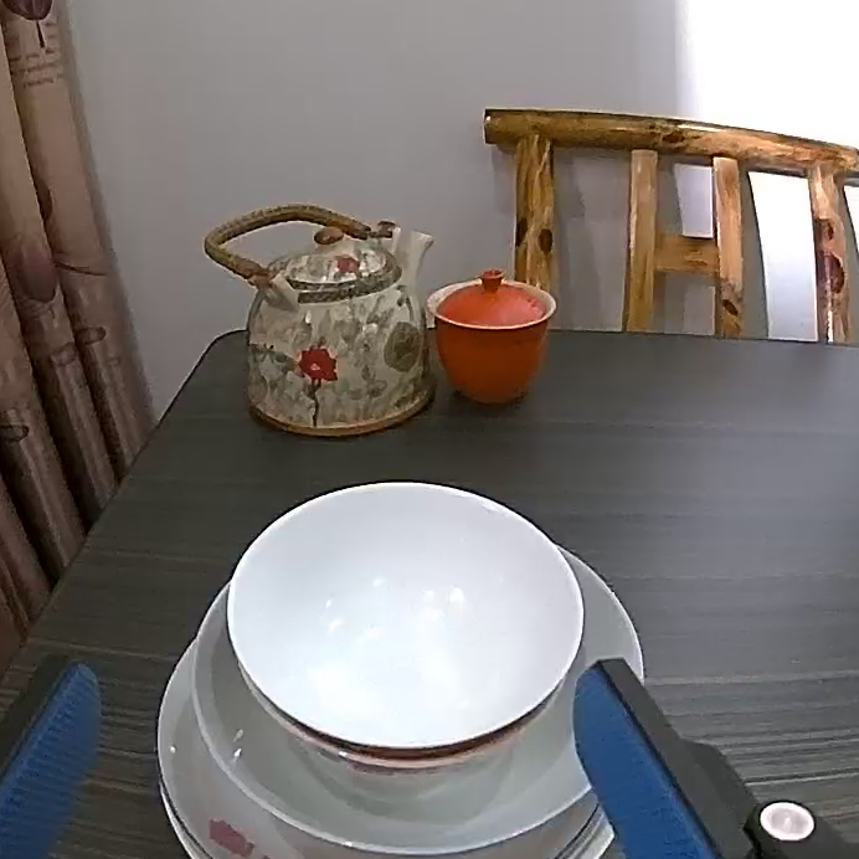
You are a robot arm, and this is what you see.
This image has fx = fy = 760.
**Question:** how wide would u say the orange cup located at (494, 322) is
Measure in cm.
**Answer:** 8.0 centimetres

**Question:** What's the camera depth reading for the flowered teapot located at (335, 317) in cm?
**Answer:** 47.3 centimetres

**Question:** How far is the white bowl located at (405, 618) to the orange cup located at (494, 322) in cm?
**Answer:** 28.9 centimetres

